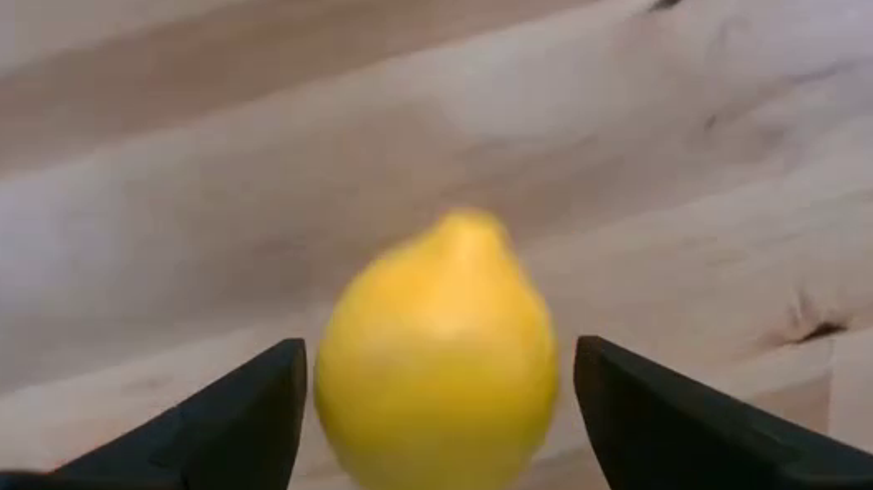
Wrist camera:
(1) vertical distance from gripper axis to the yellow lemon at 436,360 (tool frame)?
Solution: Up 7 mm.
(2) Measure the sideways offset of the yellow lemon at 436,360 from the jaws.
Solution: Left 3 mm.
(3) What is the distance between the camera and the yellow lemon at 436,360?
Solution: 95 mm.
